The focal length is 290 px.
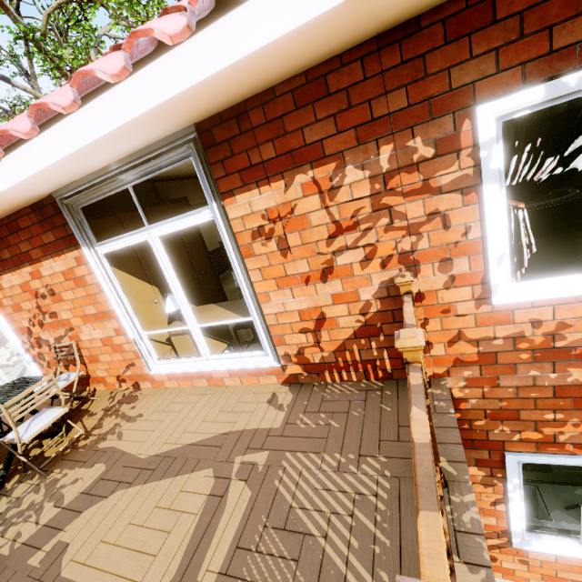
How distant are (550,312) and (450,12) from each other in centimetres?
213

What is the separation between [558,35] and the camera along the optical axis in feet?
5.33

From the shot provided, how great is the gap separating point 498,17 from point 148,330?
451 centimetres

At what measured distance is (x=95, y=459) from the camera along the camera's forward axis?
10.0ft

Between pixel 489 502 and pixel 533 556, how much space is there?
2.89 ft

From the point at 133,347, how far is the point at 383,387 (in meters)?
3.20

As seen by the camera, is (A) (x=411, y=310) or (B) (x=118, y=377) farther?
(B) (x=118, y=377)

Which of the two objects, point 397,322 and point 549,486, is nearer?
point 397,322

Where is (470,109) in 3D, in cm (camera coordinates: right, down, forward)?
(115, -116, 187)

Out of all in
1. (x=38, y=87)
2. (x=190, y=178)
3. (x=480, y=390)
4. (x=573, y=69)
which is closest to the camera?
(x=573, y=69)

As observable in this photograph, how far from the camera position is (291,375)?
3230 millimetres

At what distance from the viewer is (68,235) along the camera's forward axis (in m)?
3.42

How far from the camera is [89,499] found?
259 centimetres

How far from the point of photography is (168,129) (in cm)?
237

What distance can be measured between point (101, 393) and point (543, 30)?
598 cm

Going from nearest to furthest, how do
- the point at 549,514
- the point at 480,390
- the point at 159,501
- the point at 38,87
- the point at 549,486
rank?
the point at 159,501 → the point at 480,390 → the point at 549,514 → the point at 549,486 → the point at 38,87

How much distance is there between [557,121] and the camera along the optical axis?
1.85 metres

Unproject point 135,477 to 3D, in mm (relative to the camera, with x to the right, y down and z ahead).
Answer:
(-1418, 1710, 2662)

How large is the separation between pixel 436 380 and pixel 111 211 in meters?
4.30

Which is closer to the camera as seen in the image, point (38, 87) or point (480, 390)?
point (480, 390)

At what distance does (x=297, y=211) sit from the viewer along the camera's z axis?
2.47 metres

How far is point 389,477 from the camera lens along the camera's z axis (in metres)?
1.98

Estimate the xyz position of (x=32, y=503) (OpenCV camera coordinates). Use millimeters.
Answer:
(-2448, 2009, 2754)
